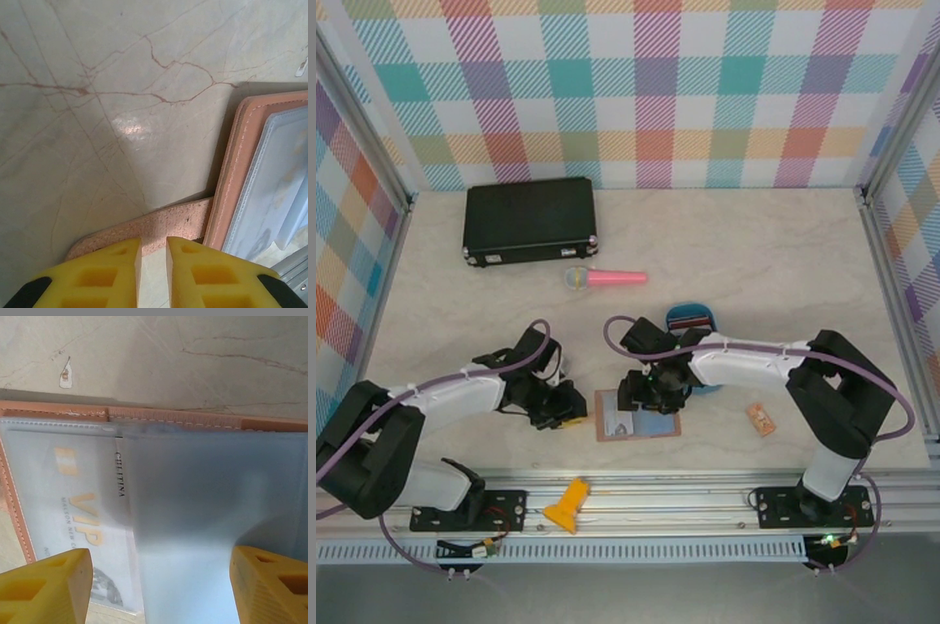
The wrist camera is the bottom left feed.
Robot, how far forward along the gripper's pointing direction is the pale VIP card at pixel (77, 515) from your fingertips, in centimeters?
About 2.2 centimeters.
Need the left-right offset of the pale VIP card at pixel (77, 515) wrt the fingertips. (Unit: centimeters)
Left: 3.4 centimeters.
